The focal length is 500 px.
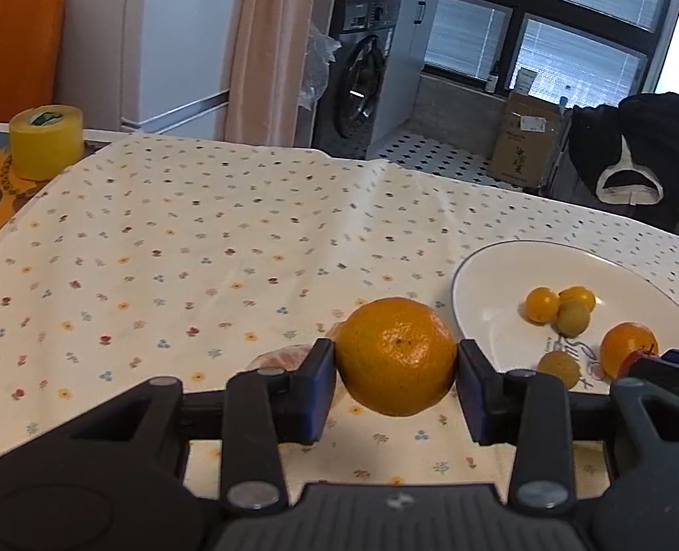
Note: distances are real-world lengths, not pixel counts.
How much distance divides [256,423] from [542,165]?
2.545m

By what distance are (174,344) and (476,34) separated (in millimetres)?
2812

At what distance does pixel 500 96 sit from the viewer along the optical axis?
2563 millimetres

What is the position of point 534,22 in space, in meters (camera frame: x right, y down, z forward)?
(1.078, -1.419, 2.355)

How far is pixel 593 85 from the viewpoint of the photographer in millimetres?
2393

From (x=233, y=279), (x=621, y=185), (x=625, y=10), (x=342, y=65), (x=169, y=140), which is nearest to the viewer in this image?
(x=233, y=279)

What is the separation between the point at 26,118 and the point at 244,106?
0.855 metres

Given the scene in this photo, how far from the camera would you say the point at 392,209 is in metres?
0.466

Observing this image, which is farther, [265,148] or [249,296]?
[265,148]

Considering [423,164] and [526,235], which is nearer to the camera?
[526,235]

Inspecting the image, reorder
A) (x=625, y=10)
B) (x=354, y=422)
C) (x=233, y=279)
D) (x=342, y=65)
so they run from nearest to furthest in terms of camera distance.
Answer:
(x=354, y=422)
(x=233, y=279)
(x=342, y=65)
(x=625, y=10)

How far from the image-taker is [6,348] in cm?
24.5

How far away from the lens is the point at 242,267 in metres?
0.355

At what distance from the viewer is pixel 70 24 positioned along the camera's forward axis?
83.3 centimetres

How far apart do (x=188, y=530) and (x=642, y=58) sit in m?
2.937

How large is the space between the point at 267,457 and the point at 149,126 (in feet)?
3.296

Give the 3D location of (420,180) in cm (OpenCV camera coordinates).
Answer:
(8.6, -10.1, 51.5)

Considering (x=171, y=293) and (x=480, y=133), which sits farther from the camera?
(x=480, y=133)

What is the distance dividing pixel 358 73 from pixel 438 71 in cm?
110.9

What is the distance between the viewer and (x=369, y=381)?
139 millimetres

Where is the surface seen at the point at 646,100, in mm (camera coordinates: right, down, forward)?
(811, -460, 1068)

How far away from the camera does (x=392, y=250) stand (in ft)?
1.332

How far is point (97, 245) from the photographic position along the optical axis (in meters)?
0.336
